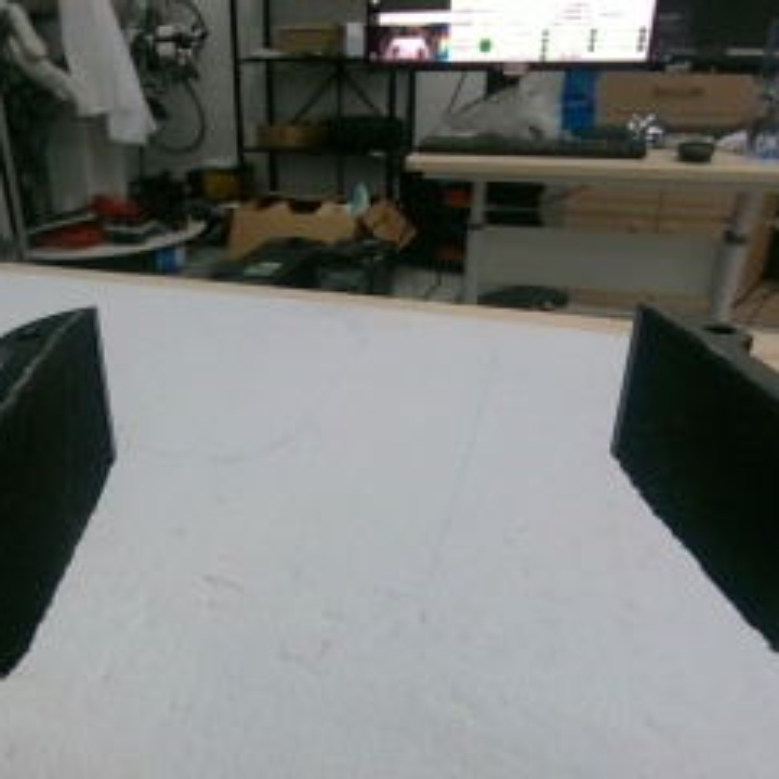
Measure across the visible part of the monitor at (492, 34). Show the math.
Physical size ~ 61.1 cm
Endpoints: (368, 34), (650, 34)
Size in the image = 650 - 368 = 282 px
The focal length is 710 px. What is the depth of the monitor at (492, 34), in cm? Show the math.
Depth = focal length * physical size / size in the image = 710 * 61.1 / 282 = 153.8 cm
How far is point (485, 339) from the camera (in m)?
0.398
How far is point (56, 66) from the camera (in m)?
2.595
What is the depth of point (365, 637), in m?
0.196
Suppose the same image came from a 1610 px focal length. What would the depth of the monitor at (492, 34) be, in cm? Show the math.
Depth = focal length * physical size / size in the image = 1610 * 61.1 / 282 = 348.8 cm
